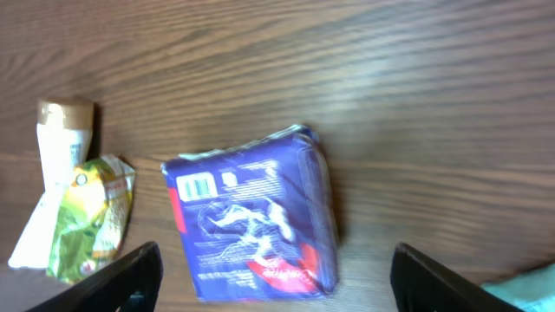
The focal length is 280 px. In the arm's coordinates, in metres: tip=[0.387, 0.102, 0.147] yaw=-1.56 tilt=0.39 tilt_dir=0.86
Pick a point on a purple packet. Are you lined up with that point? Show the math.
Purple packet: pixel (249, 190)
Going straight down, the gripper lands at: (329, 165)
Gap right in the image ≈ -0.048 m
Gap up in the image ≈ -0.008 m
Image right, in the arm's axes = (cos(yaw), sin(yaw)) = (cos(-1.56), sin(-1.56)) = (0.011, -1.000)
Image up, in the arm's axes = (-sin(yaw), cos(yaw)) = (1.000, 0.011)
Move = gap right × image right + gap up × image up = -0.048 × (0.011, -1.000) + (-0.008) × (1.000, 0.011) = (-0.009, 0.048) m
Goal = tip + move = (0.387, 0.102) + (-0.009, 0.048) = (0.378, 0.150) m
Distance to move = √((-0.009)² + 0.048²) = 0.049 m
Lined up (within 0.02 m)? 0.049 ≥ 0.02, so no
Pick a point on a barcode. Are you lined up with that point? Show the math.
Barcode: pixel (195, 185)
Going straight down, the gripper lands at: (329, 165)
Gap right in the image ≈ -0.091 m
Gap up in the image ≈ -0.008 m
Image right, in the arm's axes = (cos(yaw), sin(yaw)) = (cos(-1.56), sin(-1.56)) = (0.011, -1.000)
Image up, in the arm's axes = (-sin(yaw), cos(yaw)) = (1.000, 0.011)
Move = gap right × image right + gap up × image up = -0.091 × (0.011, -1.000) + (-0.008) × (1.000, 0.011) = (-0.009, 0.091) m
Goal = tip + move = (0.387, 0.102) + (-0.009, 0.091) = (0.378, 0.193) m
Distance to move = √((-0.009)² + 0.091²) = 0.091 m
Lined up (within 0.02 m)? 0.091 ≥ 0.02, so no
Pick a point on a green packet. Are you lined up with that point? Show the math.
Green packet: pixel (95, 206)
Going straight down, the gripper lands at: (329, 165)
Gap right in the image ≈ -0.219 m
Gap up in the image ≈ -0.049 m
Image right, in the arm's axes = (cos(yaw), sin(yaw)) = (cos(-1.56), sin(-1.56)) = (0.011, -1.000)
Image up, in the arm's axes = (-sin(yaw), cos(yaw)) = (1.000, 0.011)
Move = gap right × image right + gap up × image up = -0.219 × (0.011, -1.000) + (-0.049) × (1.000, 0.011) = (-0.051, 0.218) m
Goal = tip + move = (0.387, 0.102) + (-0.051, 0.218) = (0.336, 0.320) m
Distance to move = √((-0.051)² + 0.218²) = 0.224 m
Lined up (within 0.02 m)? 0.224 ≥ 0.02, so no
